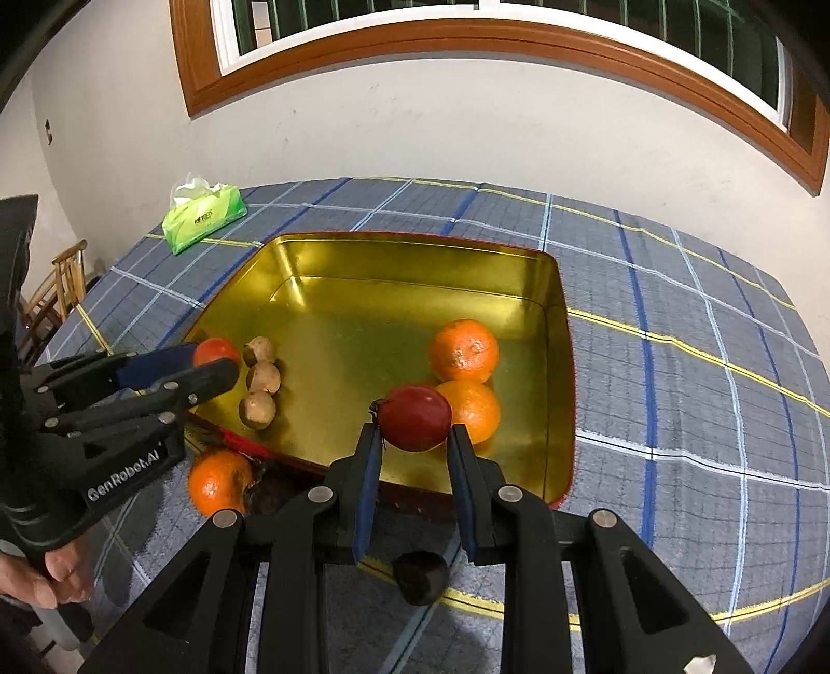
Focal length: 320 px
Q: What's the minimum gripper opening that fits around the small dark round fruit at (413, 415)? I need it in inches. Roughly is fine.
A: 1 inch
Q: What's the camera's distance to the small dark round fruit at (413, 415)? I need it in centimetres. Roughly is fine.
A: 11 centimetres
